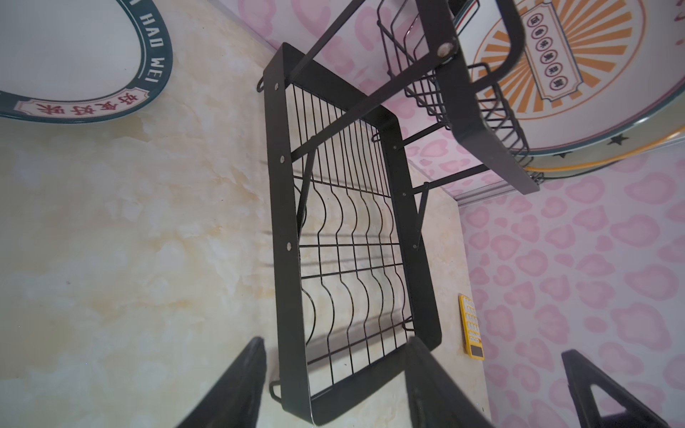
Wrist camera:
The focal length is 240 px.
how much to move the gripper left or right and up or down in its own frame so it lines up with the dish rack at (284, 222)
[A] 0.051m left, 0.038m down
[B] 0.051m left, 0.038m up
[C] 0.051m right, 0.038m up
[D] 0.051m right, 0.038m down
[A] 0.051m left, 0.038m down
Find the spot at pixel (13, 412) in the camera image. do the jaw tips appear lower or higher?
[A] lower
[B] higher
[B] higher
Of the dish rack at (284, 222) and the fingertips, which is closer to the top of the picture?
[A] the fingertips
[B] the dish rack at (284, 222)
[B] the dish rack at (284, 222)
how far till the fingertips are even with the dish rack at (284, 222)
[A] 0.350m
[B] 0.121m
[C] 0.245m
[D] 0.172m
[D] 0.172m
